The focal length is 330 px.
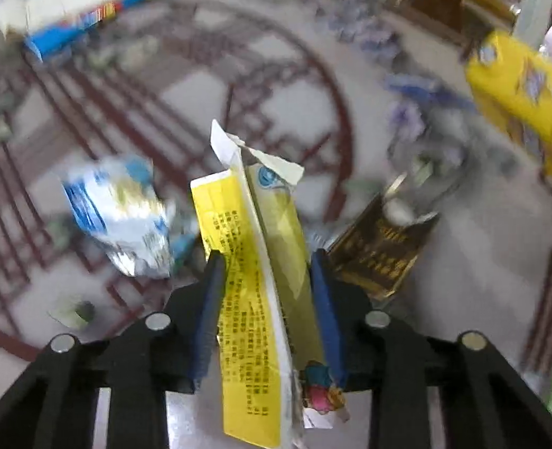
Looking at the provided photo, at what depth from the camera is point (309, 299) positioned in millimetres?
117

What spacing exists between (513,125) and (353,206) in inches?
4.90

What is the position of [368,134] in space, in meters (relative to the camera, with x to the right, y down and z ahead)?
(0.079, -0.075, 0.261)

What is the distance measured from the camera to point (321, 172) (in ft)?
0.780

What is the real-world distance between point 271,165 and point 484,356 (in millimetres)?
99

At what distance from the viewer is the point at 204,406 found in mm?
159

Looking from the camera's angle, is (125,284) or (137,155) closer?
(125,284)

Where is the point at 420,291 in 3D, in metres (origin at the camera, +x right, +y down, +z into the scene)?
(0.096, 0.048, 0.202)

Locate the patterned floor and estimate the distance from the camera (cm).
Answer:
[7, 140], 21.9 cm

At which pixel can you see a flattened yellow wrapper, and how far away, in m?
(258, 284), 0.113 m

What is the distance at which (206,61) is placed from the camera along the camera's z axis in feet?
0.939

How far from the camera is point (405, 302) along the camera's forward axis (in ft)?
0.648

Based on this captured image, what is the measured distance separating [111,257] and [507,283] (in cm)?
28.5

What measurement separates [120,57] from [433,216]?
327 mm

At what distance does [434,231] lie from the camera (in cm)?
22.4

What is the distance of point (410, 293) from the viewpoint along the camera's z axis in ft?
0.659

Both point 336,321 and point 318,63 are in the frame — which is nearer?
point 336,321

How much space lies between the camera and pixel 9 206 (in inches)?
7.60

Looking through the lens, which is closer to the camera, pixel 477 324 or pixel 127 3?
pixel 477 324
